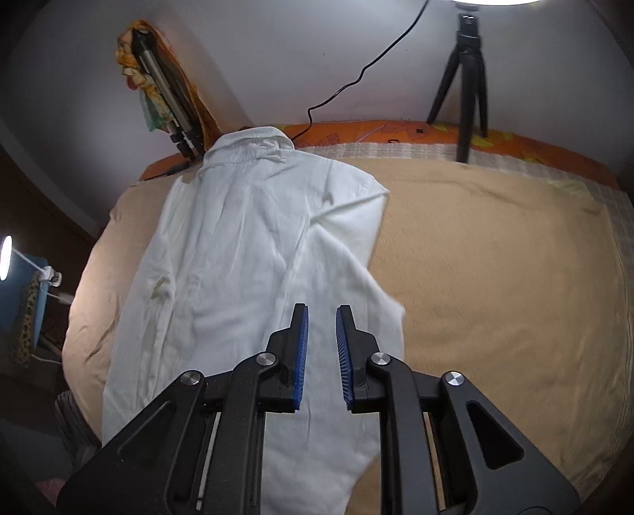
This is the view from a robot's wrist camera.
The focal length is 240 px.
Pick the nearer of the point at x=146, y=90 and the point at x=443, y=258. the point at x=443, y=258
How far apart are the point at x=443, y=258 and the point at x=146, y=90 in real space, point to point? 19.6 inches
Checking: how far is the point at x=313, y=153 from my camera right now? 13.0 inches
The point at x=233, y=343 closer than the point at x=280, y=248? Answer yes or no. yes
